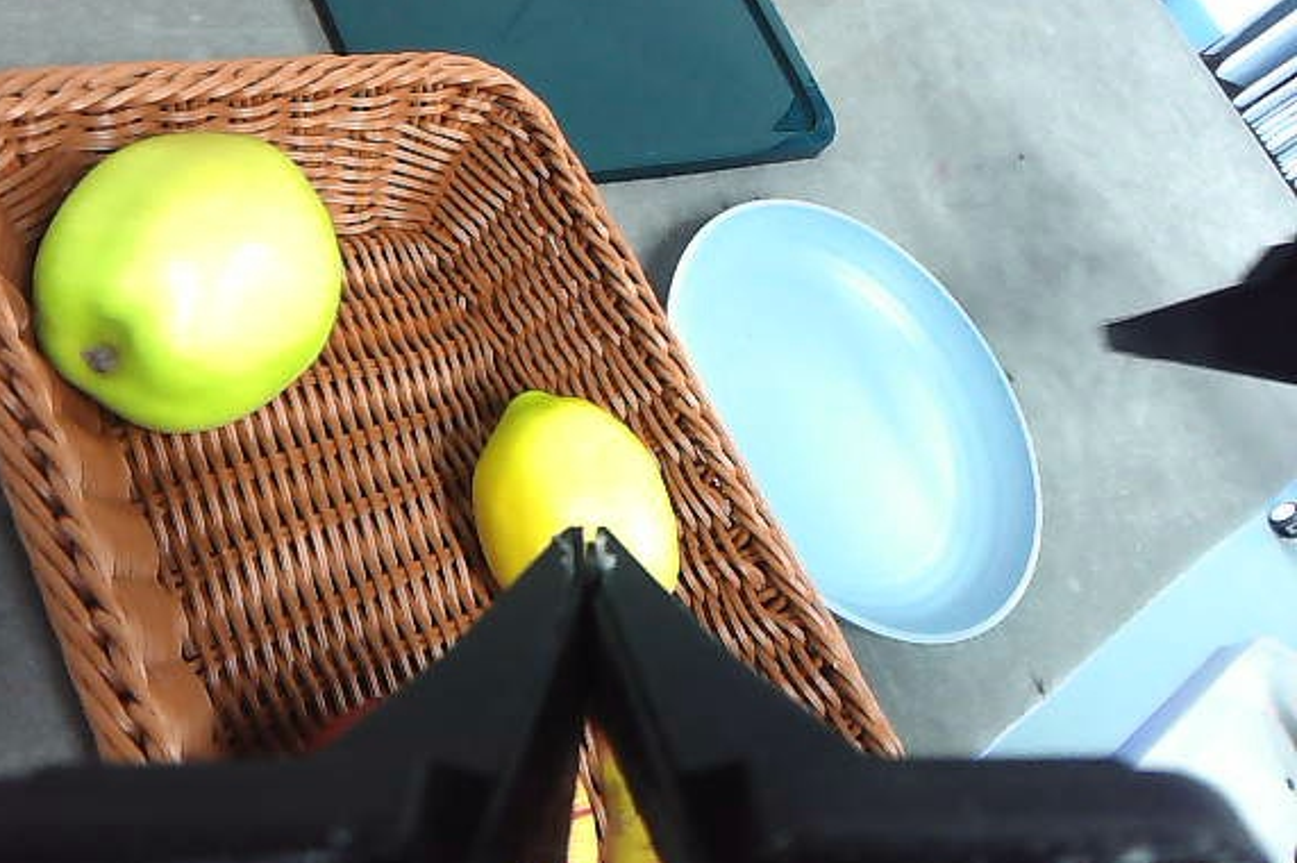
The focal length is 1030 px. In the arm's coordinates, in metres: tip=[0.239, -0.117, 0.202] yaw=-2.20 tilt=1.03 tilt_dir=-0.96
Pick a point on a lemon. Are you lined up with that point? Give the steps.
Lemon: pixel (566, 478)
Spot straight below the gripper: (240, 845)
Offset right in the image ~ 0.061 m
Offset up in the image ~ 0.090 m
Image right, in the arm's axes = (cos(yaw), sin(yaw)) = (cos(-2.20), sin(-2.20)) = (-0.589, -0.808)
Image up, in the arm's axes = (-sin(yaw), cos(yaw)) = (0.808, -0.589)
Move = offset right * image right + offset up * image up = 0.061 * (-0.589, -0.808) + 0.090 * (0.808, -0.589) = (0.037, -0.102) m
New position = tip + move = (0.239, -0.117) + (0.037, -0.102) = (0.276, -0.219) m
Distance to move = sqrt(0.037**2 + (-0.102)**2) = 0.109 m
Lined up (within 0.02 m)? 0.109 >= 0.02, so no
